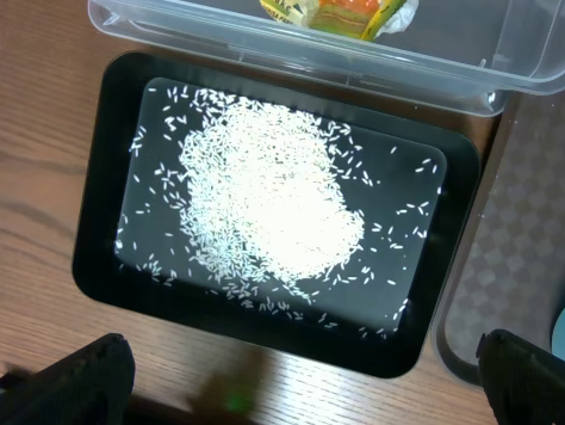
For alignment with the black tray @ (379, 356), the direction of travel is right.
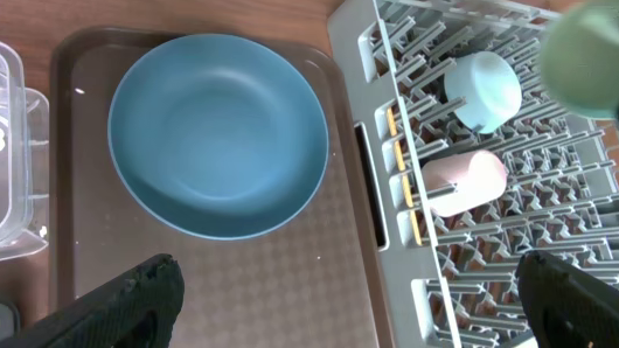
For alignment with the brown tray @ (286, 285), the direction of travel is left.
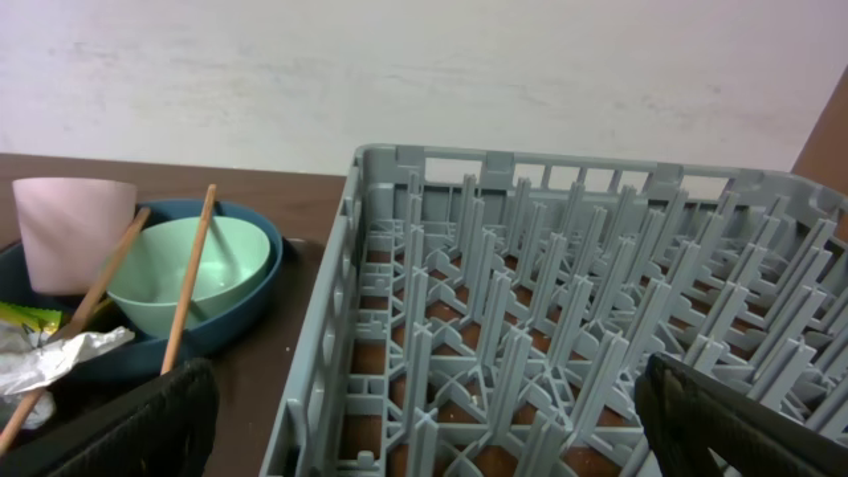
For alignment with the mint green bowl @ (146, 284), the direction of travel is left.
